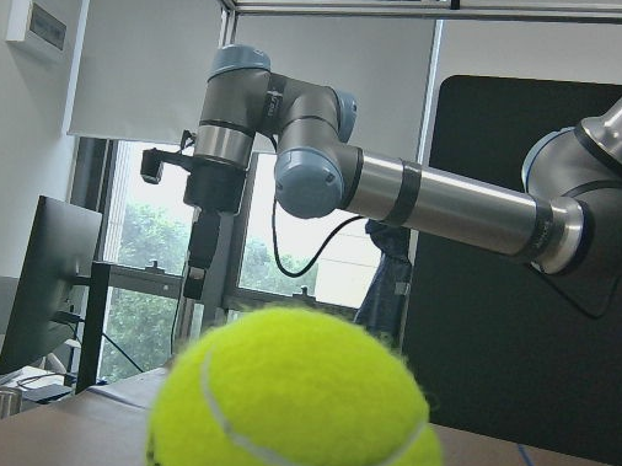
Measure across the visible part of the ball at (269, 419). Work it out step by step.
Real span ~ 7.1 cm
Edges: (149, 419), (427, 419)
Apparent span = 427 - 149 = 278 px
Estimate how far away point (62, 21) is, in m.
2.704
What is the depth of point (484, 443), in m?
1.160
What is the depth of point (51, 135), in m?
2.837
